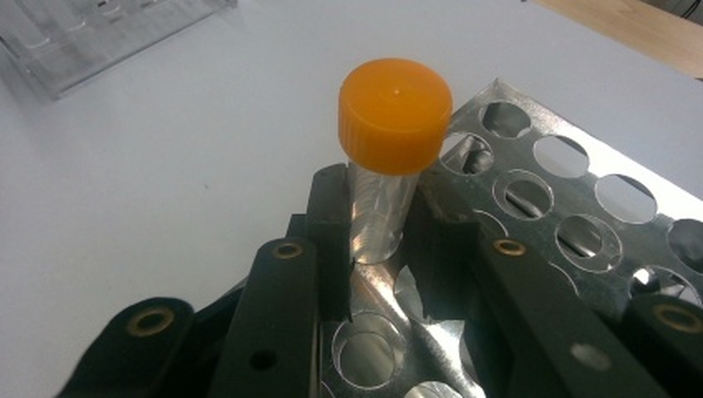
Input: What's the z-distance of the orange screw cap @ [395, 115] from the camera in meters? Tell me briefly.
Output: It's 0.056 metres away.
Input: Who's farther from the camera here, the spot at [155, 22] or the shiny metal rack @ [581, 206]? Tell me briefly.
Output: The spot at [155, 22] is deeper.
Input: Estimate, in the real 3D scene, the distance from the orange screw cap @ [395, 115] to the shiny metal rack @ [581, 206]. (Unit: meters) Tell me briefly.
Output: I'd say 0.092 metres.
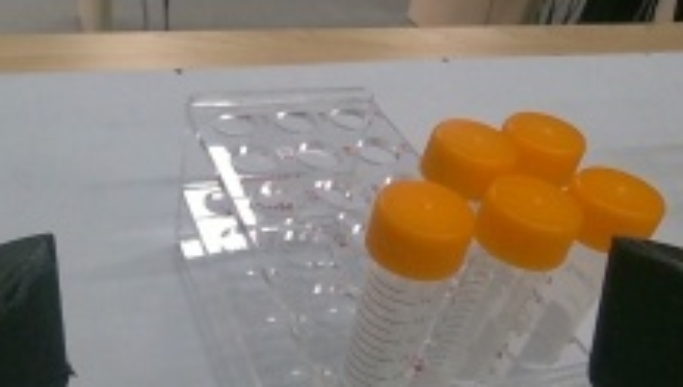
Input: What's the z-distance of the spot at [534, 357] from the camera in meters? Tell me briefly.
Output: It's 0.186 metres away.
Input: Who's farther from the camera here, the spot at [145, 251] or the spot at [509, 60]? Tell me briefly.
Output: The spot at [509, 60] is deeper.
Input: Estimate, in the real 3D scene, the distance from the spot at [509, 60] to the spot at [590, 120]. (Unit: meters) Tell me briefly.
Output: I'd say 0.087 metres.
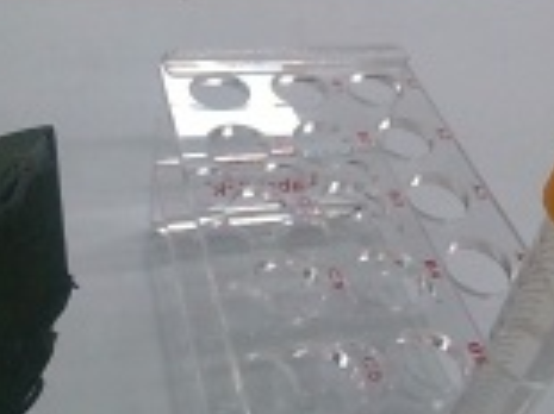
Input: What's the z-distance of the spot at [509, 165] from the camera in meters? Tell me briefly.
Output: It's 0.330 metres away.
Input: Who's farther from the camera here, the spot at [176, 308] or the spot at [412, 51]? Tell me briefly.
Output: The spot at [412, 51] is deeper.
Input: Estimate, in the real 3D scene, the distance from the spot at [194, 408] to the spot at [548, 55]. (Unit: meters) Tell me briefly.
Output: I'd say 0.276 metres.
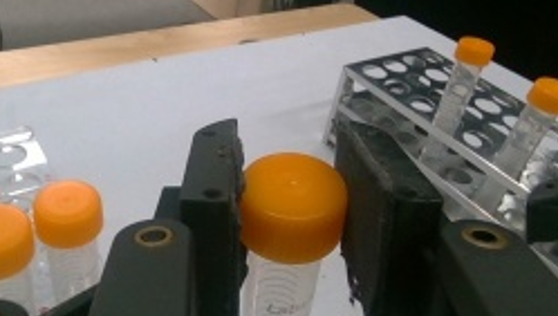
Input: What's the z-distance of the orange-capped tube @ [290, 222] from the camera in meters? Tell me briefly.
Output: It's 0.093 metres away.
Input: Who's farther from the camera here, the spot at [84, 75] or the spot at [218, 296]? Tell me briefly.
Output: The spot at [84, 75] is deeper.
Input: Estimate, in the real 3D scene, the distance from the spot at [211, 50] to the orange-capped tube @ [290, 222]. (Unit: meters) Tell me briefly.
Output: I'd say 0.446 metres.
